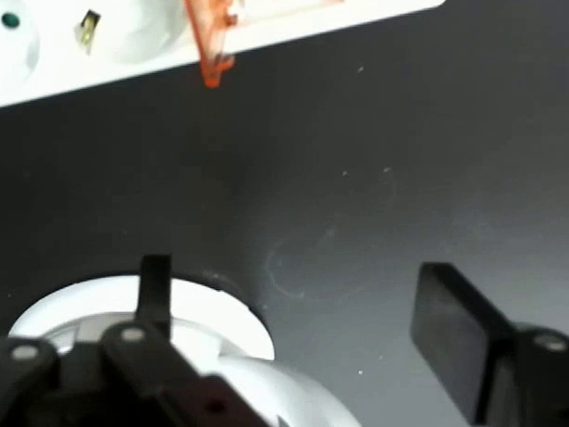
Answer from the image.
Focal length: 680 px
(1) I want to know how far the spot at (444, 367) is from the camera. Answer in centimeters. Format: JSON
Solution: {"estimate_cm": 15.7}
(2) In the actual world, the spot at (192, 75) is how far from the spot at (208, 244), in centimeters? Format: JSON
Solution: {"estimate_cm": 8.4}
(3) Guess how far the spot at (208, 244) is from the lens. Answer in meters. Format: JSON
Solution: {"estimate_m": 0.295}
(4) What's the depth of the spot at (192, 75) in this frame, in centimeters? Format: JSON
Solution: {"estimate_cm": 23.9}
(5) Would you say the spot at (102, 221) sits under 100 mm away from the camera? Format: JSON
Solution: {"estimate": false}
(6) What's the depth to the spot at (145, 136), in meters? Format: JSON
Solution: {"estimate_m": 0.253}
